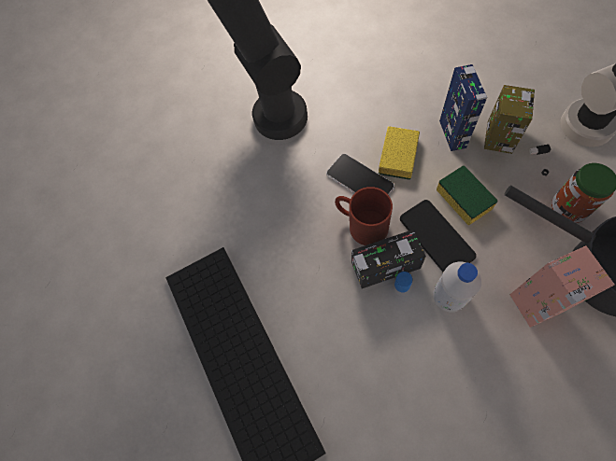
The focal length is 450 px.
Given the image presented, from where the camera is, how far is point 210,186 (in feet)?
3.330

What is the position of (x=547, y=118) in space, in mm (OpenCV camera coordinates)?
(550, -259, 1006)

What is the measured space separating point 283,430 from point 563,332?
1.766 ft

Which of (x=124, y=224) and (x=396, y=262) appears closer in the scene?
(x=396, y=262)

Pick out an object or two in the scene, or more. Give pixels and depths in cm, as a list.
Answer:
- box [561, 286]: 67.6 cm
- mug [367, 212]: 95.0 cm
- bottle [457, 286]: 75.2 cm

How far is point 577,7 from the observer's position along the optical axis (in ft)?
3.700

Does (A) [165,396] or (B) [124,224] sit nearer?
(A) [165,396]

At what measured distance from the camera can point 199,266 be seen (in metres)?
0.923

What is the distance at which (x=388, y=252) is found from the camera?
838 mm

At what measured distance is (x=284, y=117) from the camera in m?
1.012

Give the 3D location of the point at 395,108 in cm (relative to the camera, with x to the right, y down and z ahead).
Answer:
(21.0, -29.1, 105.3)

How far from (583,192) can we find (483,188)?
0.178 m

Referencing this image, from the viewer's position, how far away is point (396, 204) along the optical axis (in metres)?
0.955

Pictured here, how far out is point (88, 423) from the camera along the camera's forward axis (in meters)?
0.842

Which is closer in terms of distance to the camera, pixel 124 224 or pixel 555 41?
pixel 124 224

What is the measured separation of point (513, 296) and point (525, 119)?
1.141ft

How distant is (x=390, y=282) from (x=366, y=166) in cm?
26.7

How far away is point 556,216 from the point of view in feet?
2.622
